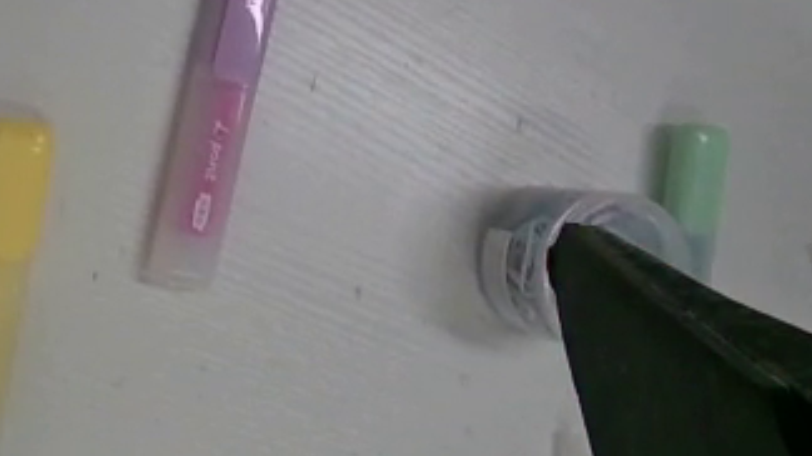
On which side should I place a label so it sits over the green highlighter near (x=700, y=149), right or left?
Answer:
right
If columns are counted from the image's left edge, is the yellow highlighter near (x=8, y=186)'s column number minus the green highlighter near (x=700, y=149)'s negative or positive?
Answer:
negative
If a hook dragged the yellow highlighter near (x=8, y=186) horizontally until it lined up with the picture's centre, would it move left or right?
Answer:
right
